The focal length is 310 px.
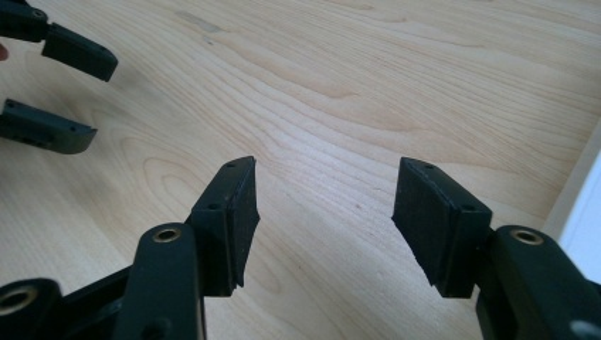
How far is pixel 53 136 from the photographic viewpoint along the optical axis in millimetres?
168

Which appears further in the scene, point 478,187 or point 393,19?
point 393,19

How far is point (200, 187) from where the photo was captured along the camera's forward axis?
0.613ft

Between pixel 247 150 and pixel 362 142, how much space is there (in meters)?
0.073

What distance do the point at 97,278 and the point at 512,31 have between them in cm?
32.5

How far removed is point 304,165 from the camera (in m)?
0.188

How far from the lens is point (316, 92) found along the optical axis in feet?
0.722

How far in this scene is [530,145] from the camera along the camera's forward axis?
7.11 inches

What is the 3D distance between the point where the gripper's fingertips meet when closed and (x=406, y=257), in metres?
0.071

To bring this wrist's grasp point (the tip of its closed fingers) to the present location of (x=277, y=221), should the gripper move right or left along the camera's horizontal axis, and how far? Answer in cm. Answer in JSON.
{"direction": "left", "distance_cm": 2.1}

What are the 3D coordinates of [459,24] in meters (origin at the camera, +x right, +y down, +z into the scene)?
(0.128, -0.116, 0.245)

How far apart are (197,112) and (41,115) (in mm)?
88

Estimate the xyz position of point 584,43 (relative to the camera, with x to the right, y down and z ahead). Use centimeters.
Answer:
(20.4, -9.1, 22.1)

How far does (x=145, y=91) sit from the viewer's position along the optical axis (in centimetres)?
24.0

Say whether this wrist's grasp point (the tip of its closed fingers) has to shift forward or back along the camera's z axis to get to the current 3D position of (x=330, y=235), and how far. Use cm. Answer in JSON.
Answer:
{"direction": "forward", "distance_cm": 5.1}

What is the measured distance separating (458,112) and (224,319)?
0.184m

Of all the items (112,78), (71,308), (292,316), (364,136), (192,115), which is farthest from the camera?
(112,78)

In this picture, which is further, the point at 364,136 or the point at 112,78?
the point at 112,78

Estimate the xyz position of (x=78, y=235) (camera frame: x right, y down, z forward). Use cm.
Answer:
(-12.8, 3.8, 17.7)

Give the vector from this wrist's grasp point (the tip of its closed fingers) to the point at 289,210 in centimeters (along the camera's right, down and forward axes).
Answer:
(-1.4, 1.6, 6.1)

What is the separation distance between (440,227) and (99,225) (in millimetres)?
184

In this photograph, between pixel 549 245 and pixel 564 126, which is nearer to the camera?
pixel 549 245

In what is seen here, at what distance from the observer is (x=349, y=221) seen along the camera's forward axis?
166 millimetres

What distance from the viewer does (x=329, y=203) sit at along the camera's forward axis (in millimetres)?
173

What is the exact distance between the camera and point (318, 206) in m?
0.173

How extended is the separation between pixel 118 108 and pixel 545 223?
28.3cm

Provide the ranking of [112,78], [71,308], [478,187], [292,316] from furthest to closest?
[112,78] > [478,187] > [292,316] > [71,308]
